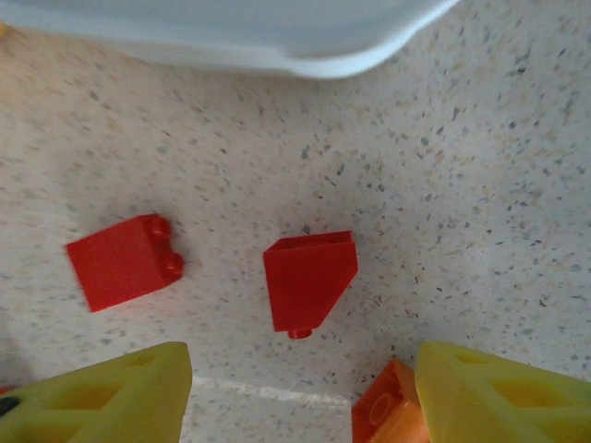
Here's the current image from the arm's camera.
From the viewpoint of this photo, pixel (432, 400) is 83 mm away.
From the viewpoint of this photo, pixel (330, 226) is 151 mm away.
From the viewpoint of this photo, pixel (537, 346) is 145 mm away.
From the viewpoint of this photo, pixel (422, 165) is 144 mm away.
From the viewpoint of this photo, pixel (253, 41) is 83 mm away.
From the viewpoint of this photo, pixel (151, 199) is 160 mm away.
